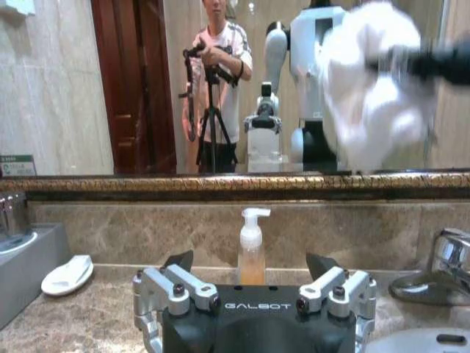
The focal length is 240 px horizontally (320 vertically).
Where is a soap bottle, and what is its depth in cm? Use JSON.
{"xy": [252, 248], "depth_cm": 43.8}
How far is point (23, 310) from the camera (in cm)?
48.2
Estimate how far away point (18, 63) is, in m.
0.742
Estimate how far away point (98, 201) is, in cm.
56.6
